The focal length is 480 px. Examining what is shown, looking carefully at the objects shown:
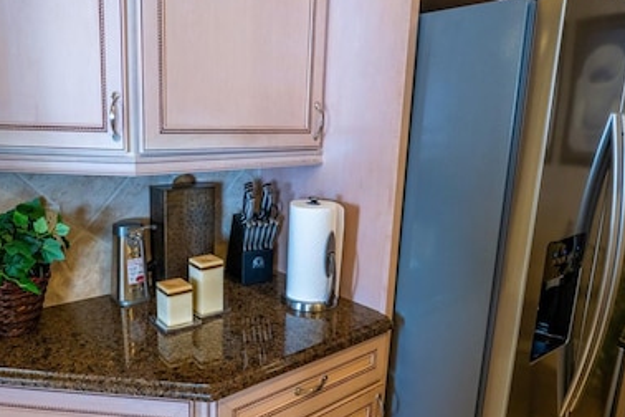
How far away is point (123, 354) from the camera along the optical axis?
1.09 meters

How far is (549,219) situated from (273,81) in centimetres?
78

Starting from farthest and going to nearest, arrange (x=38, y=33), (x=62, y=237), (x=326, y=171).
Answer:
(x=326, y=171) > (x=62, y=237) > (x=38, y=33)

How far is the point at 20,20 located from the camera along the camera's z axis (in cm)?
102

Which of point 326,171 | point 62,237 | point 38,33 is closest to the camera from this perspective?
point 38,33

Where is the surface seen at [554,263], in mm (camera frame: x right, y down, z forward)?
(600, 142, 1310)

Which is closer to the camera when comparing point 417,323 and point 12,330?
point 12,330

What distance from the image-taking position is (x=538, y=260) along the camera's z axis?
4.09 feet

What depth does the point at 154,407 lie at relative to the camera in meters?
1.02

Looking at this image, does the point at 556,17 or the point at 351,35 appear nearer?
the point at 556,17

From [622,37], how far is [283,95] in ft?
2.76

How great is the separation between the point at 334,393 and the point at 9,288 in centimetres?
88

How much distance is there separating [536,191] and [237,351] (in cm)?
80

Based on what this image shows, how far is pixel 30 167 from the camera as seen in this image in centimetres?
108

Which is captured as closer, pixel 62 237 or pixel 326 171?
pixel 62 237

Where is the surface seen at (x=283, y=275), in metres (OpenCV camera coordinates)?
(-0.11, 0.24, 1.72)

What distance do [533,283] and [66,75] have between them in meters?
1.21

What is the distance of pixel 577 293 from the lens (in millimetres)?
1407

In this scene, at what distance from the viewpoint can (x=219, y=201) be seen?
1.69 m

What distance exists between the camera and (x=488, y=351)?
1.30 m

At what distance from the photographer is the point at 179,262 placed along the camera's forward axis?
1487 mm

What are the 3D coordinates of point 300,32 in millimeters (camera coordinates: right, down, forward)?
(-44, -494, 1372)

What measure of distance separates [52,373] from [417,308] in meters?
0.99
